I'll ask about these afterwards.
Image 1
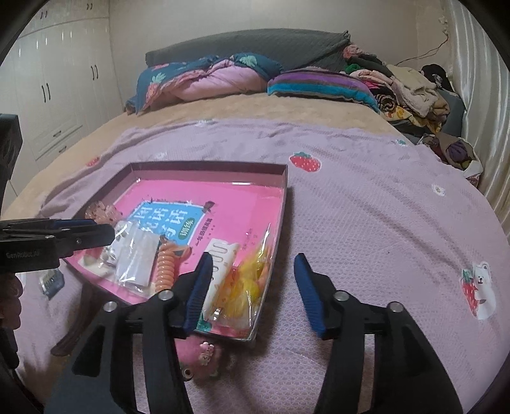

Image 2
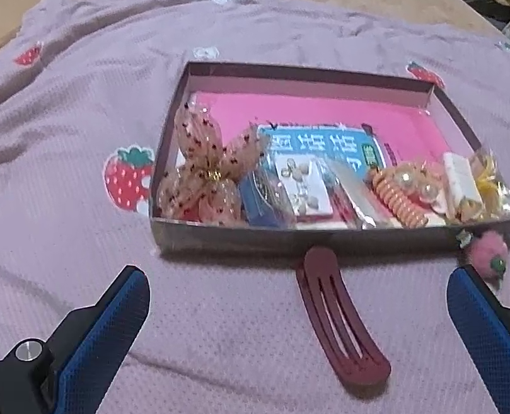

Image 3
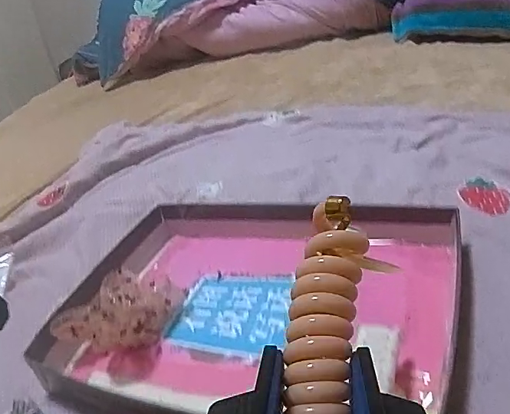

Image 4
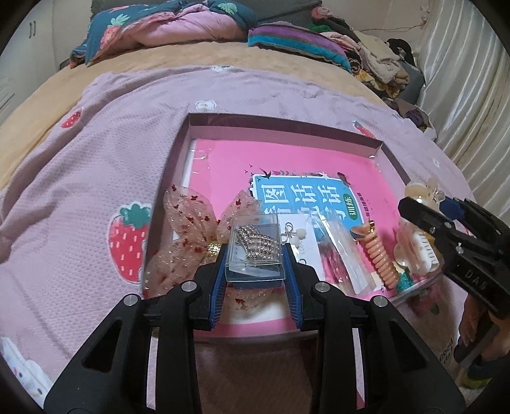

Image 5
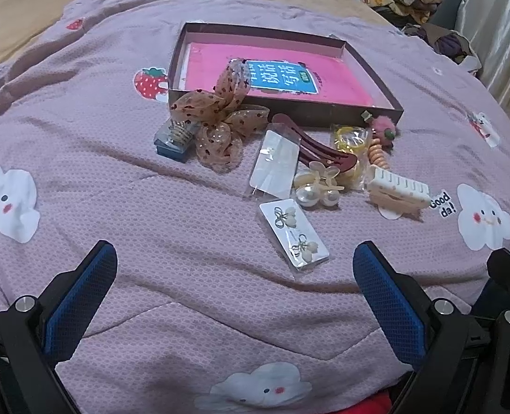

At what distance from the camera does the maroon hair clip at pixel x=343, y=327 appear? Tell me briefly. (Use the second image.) Looks like 9.5 in.
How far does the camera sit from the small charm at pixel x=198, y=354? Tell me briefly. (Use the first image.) Its depth is about 4.0 in.
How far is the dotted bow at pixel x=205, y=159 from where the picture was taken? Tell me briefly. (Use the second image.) I'd say 12.1 in.
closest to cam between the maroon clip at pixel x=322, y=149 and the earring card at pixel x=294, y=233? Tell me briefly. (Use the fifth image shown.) The closer one is the earring card.
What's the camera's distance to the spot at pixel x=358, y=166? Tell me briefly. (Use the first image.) It's about 12.2 in away.
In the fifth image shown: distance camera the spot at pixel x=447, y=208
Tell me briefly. The camera is 11.8 in from the spot at pixel x=447, y=208.
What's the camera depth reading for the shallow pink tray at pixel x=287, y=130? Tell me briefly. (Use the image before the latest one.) The depth is 9.6 in.
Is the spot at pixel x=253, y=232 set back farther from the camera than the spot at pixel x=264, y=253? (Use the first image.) yes
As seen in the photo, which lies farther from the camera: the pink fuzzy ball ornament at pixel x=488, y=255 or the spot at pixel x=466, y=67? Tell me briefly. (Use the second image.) The spot at pixel x=466, y=67.
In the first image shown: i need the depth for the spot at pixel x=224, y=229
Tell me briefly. I'd estimate 8.9 in.
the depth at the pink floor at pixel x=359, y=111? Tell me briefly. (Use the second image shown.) It's about 16.6 in away.
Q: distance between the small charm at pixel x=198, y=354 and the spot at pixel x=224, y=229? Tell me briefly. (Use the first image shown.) Approximately 5.7 in.
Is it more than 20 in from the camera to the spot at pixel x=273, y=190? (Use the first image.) no
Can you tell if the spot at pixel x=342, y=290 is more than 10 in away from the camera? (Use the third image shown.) no
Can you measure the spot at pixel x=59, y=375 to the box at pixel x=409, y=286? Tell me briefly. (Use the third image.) It's about 10.8 in.
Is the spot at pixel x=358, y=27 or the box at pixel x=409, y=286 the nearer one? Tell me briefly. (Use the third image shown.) The box at pixel x=409, y=286, I think.
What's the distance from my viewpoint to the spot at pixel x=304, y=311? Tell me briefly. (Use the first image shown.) Depth: 5.7 in.
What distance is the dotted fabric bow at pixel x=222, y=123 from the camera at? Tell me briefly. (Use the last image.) The dotted fabric bow at pixel x=222, y=123 sits about 10.8 in away.
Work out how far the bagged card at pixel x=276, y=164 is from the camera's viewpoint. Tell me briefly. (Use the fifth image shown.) That's 10.8 in.
